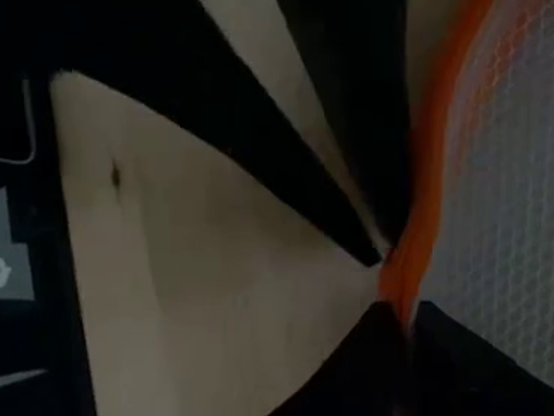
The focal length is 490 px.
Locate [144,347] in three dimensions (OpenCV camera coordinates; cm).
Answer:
(-4.2, 4.5, 16.2)

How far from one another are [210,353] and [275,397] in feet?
0.08

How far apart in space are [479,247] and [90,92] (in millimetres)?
139

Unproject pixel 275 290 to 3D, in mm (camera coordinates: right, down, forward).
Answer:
(0, 24, 142)

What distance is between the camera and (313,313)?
136 mm

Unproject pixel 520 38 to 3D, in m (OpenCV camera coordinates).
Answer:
(0.059, -0.041, 0.112)

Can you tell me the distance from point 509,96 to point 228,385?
0.11 metres

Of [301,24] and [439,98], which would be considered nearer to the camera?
[301,24]

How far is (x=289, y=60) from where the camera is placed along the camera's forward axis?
144mm

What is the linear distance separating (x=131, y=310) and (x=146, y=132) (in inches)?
2.28

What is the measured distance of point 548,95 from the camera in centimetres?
10.8

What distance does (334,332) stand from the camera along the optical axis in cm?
13.2

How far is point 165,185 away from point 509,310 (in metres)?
0.11

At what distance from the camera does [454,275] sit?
115mm

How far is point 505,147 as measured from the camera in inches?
4.40

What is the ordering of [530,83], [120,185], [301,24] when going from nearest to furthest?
[301,24]
[530,83]
[120,185]

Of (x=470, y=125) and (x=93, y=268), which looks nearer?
(x=470, y=125)

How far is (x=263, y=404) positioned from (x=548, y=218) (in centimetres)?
9.4

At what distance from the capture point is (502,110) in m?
0.11

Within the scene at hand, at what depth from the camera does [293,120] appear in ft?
0.47

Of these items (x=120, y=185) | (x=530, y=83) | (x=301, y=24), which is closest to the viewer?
(x=301, y=24)

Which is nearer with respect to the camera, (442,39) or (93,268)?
(442,39)

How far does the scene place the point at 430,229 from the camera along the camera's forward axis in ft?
0.38
